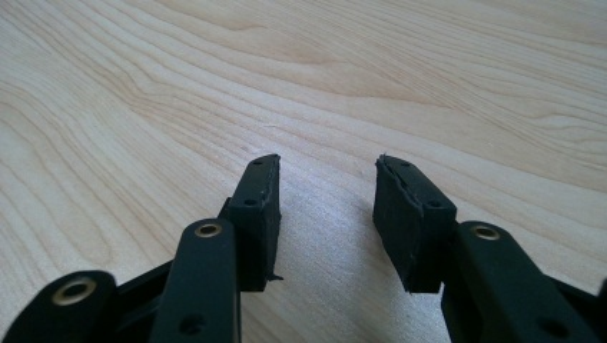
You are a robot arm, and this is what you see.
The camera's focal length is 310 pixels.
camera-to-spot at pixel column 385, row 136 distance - 13 cm.
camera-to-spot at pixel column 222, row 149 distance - 13 cm.
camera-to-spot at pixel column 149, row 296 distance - 6 cm.
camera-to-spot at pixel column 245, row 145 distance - 13 cm.
